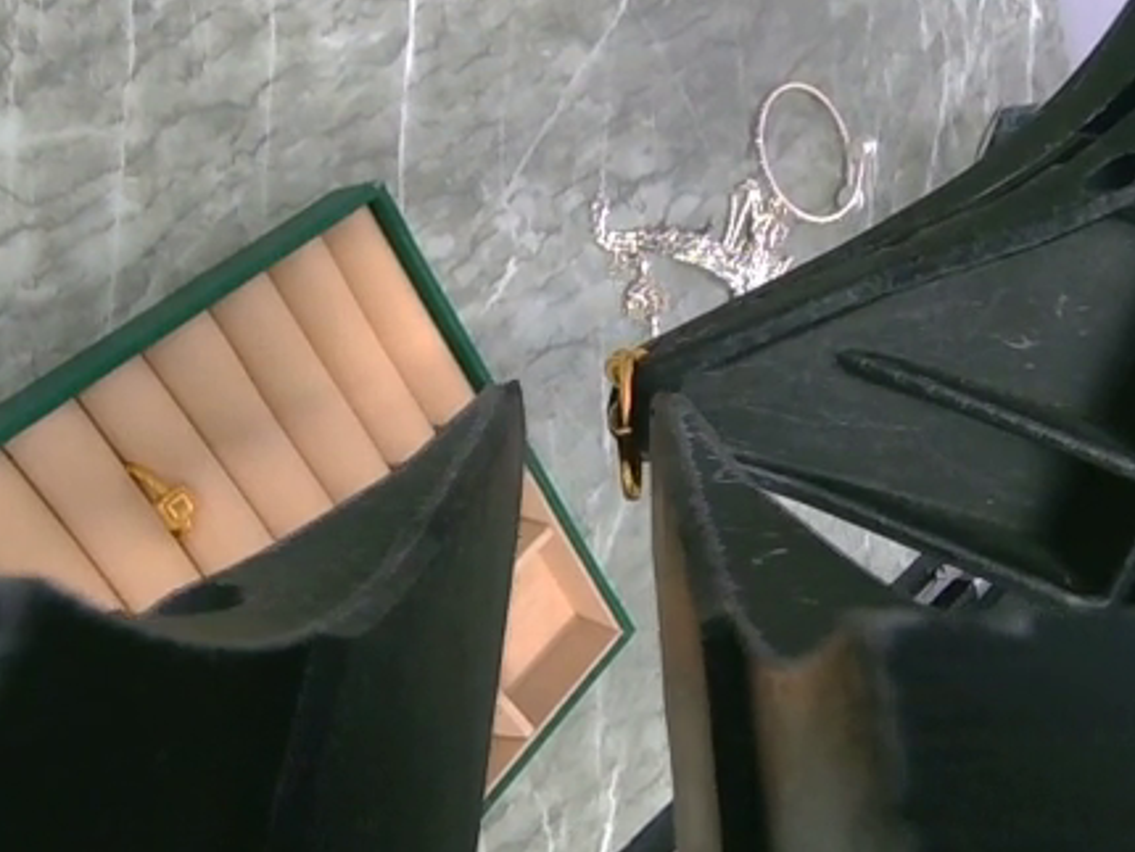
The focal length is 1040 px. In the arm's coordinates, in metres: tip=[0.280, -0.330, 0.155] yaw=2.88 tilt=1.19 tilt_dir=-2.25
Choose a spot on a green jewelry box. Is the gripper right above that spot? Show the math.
Green jewelry box: pixel (291, 375)
Spot straight below the gripper: (228, 411)
Error right in the picture ≈ 0.014 m
Error up in the picture ≈ 0.009 m
Picture right, in the arm's axes = (cos(yaw), sin(yaw)) = (cos(2.88), sin(2.88)) = (-0.966, 0.259)
Picture up, in the arm's axes = (-sin(yaw), cos(yaw)) = (-0.259, -0.966)
Move = error right × picture right + error up × picture up = 0.014 × (-0.966, 0.259) + 0.009 × (-0.259, -0.966) = (-0.016, -0.005) m
Target = tip + move = (0.280, -0.330) + (-0.016, -0.005) = (0.264, -0.335) m
Length of the move = √((-0.016)² + (-0.005)²) = 0.017 m
Lined up (within 0.02 m)? 0.017 < 0.02, so yes
